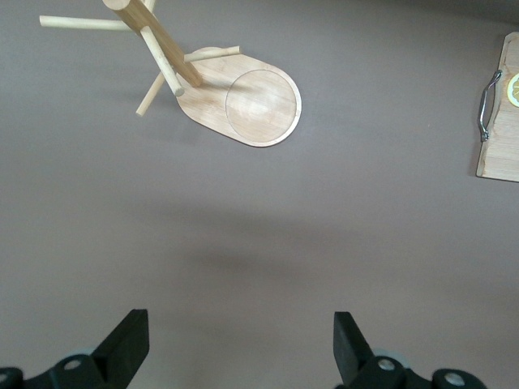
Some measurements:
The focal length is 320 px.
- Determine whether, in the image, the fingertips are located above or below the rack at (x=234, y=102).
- Below.
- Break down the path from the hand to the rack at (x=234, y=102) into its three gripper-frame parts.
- Left 37 millimetres, up 191 millimetres, forward 385 millimetres.
